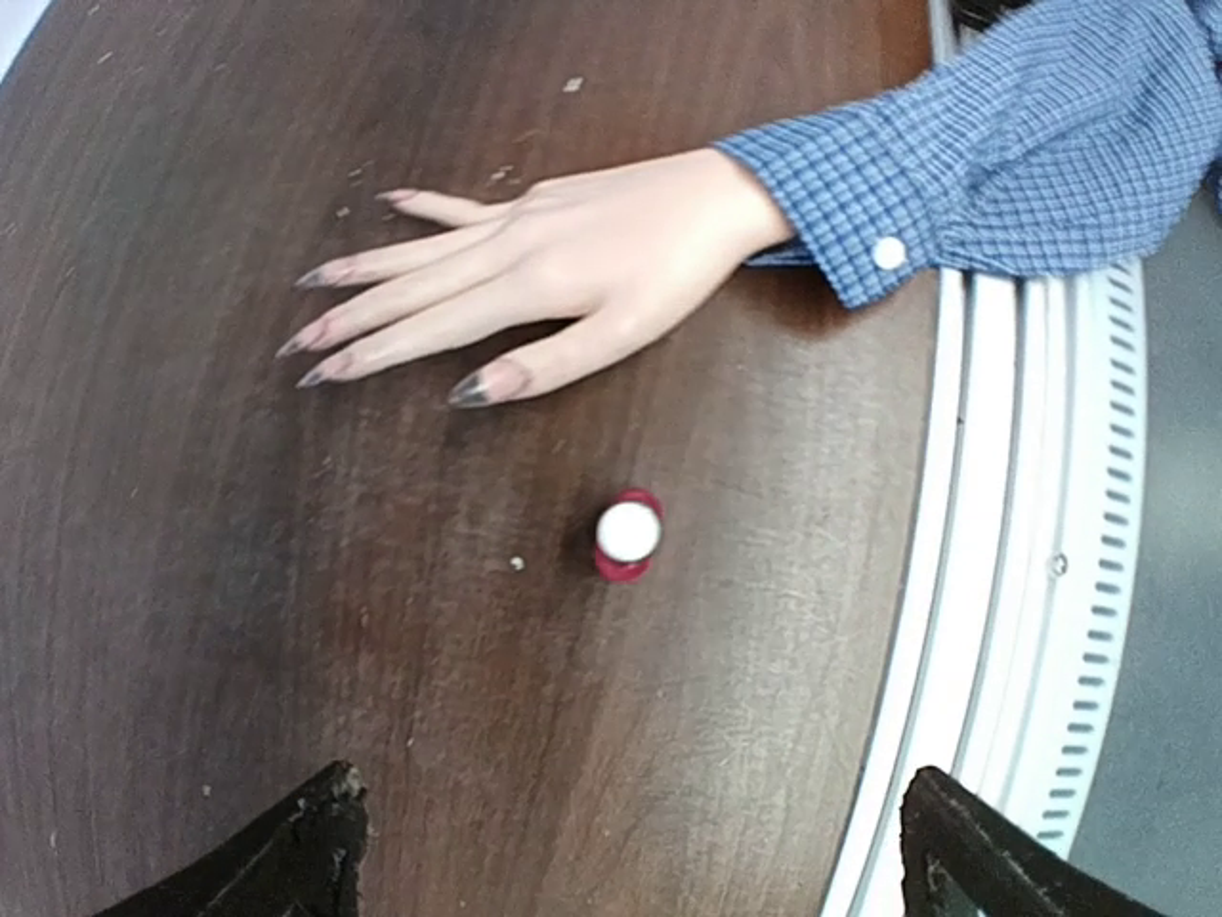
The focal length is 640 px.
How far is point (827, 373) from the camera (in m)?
0.255
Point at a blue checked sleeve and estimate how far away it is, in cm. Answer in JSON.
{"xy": [1051, 151], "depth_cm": 24.1}
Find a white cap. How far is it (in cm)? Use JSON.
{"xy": [631, 526], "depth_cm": 20.1}
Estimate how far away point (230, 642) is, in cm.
24.4
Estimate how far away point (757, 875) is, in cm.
23.4
